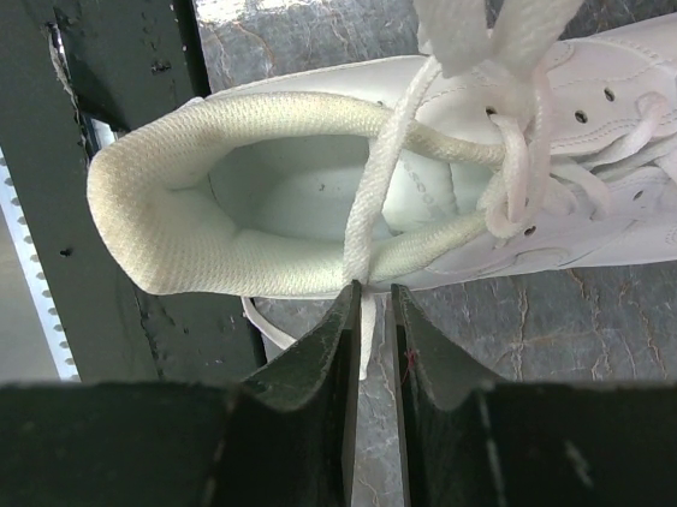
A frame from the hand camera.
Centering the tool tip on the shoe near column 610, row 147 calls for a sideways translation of 2.5 in right.
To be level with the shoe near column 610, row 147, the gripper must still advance 0.6 in.
